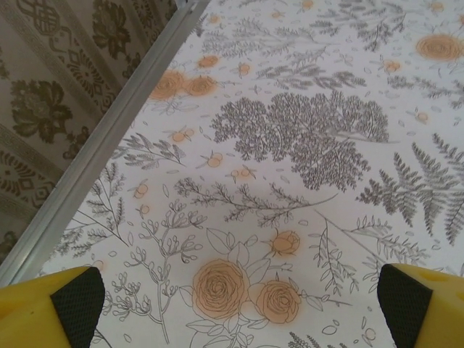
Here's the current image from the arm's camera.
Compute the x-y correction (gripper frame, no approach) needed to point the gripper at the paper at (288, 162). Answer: right by 4.3 cm; down by 2.3 cm
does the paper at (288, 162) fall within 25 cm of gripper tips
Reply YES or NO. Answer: YES
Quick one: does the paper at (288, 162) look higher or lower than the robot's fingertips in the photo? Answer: higher
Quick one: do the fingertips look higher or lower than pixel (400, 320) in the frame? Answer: higher
